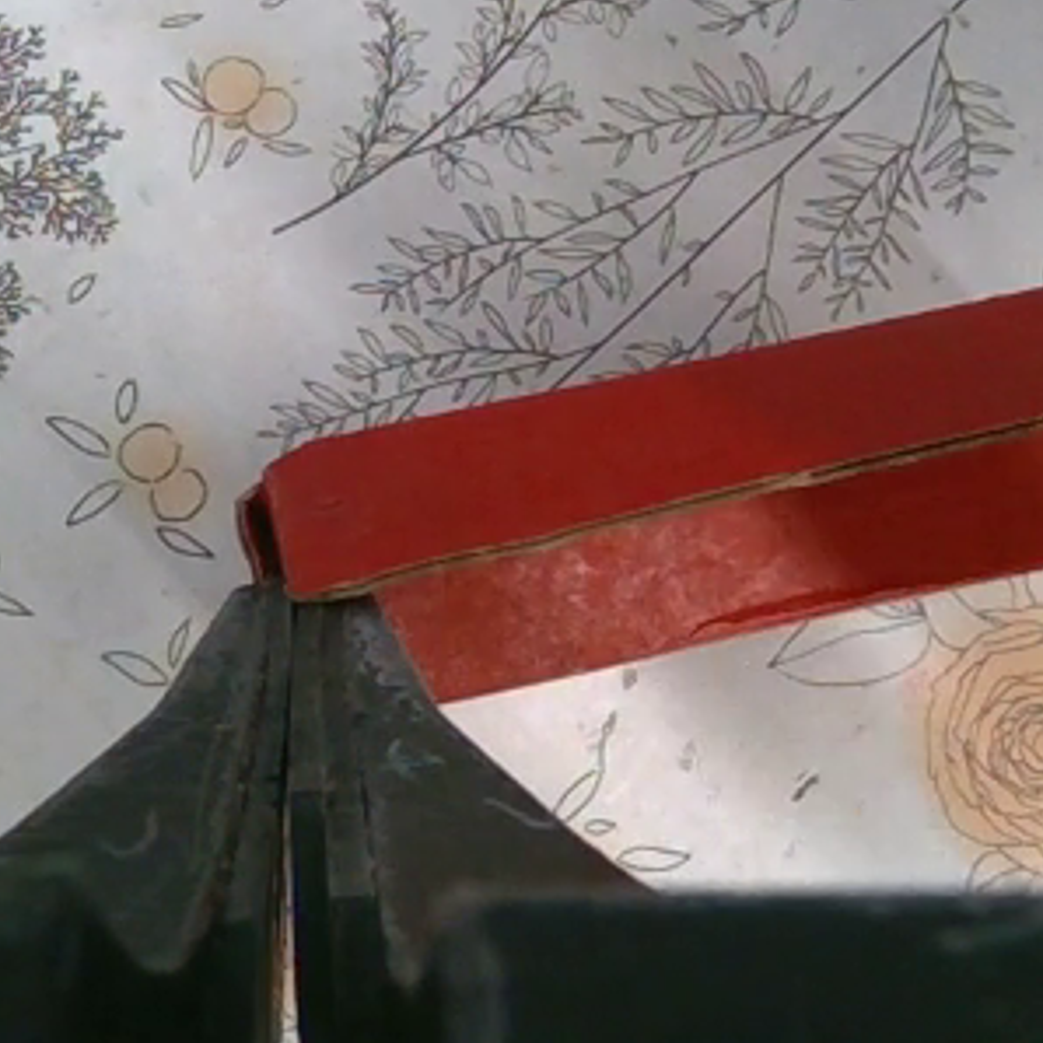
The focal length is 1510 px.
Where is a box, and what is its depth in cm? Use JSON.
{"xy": [603, 523], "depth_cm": 13.2}
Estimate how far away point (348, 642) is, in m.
0.123
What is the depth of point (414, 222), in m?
0.241
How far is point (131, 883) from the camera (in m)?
0.076
